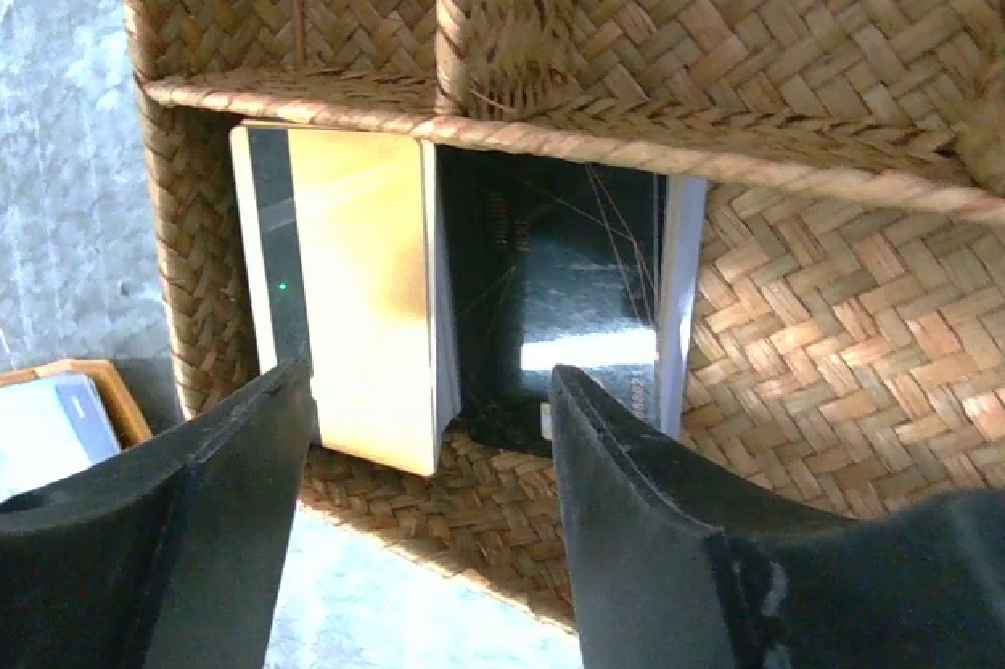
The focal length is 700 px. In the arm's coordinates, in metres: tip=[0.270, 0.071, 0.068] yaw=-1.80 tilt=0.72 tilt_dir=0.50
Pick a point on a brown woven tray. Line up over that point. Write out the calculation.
Brown woven tray: pixel (761, 49)
Where the gripper would land: (510, 313)
Gap right in the picture ≈ 0.050 m
Gap up in the picture ≈ 0.066 m
Picture right, in the arm's axes = (cos(yaw), sin(yaw)) = (cos(-1.80), sin(-1.80)) = (-0.227, -0.974)
Picture up, in the arm's axes = (-sin(yaw), cos(yaw)) = (0.974, -0.227)
Move = gap right * picture right + gap up * picture up = 0.050 * (-0.227, -0.974) + 0.066 * (0.974, -0.227) = (0.053, -0.064) m
Target = tip + move = (0.270, 0.071) + (0.053, -0.064) = (0.323, 0.007) m
Distance to move = sqrt(0.053^2 + (-0.064)^2) = 0.083 m
Lined up already (within 0.02 m)? 0.083 >= 0.02, so no
